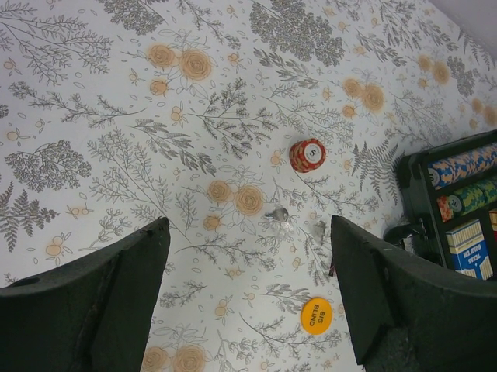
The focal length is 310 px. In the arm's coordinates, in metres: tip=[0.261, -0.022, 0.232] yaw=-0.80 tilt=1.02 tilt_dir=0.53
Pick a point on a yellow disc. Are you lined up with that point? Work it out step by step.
Yellow disc: at (316, 315)
Where the gripper would land if lowered vertically: (179, 223)
Gap right in the picture ≈ 0.184 m
Gap up in the picture ≈ -0.125 m
Picture right, in the arm's axes = (cos(yaw), sin(yaw)) = (cos(-0.80), sin(-0.80)) = (0.697, -0.717)
Picture up, in the arm's axes = (-sin(yaw), cos(yaw)) = (0.717, 0.697)
Move = gap right · picture right + gap up · picture up = 0.184 · (0.697, -0.717) + (-0.125) · (0.717, 0.697) = (0.039, -0.219) m
Target = tip + move = (0.261, -0.022) + (0.039, -0.219) = (0.300, -0.241) m
Length of the move = √(0.039² + (-0.219)²) = 0.222 m
Lined up (within 0.02 m)? 0.222 ≥ 0.02, so no
